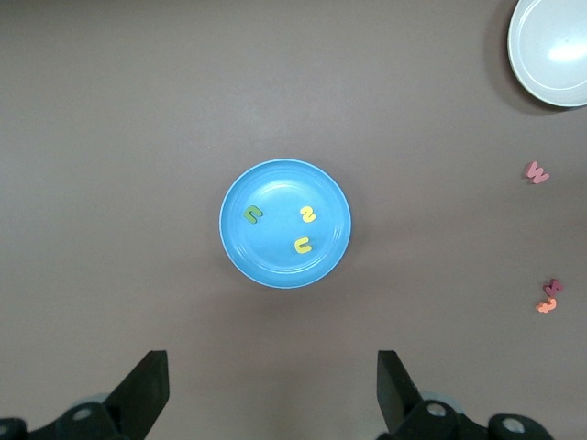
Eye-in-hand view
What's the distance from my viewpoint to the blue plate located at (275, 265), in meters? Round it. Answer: 0.56 m
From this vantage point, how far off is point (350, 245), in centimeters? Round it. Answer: 57 cm
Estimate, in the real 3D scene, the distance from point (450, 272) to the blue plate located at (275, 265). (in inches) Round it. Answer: 11 in
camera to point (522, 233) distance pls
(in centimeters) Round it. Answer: 57 cm
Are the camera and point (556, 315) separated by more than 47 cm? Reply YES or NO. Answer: YES
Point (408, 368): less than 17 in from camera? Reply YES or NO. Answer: NO
